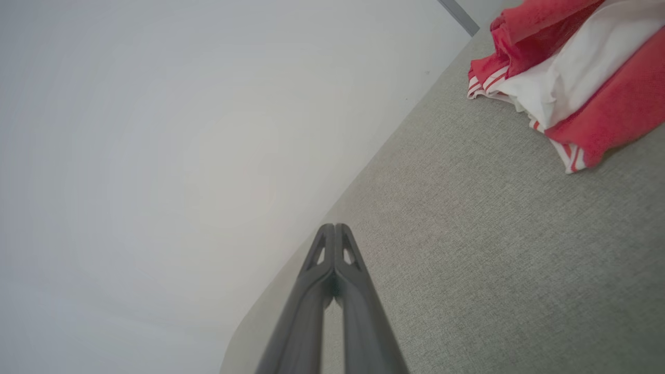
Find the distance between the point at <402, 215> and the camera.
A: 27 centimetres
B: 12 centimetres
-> A
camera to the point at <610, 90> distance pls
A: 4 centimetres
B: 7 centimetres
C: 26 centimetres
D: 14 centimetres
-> D
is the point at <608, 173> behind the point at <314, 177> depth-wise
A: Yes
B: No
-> B
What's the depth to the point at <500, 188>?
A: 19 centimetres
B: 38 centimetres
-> A
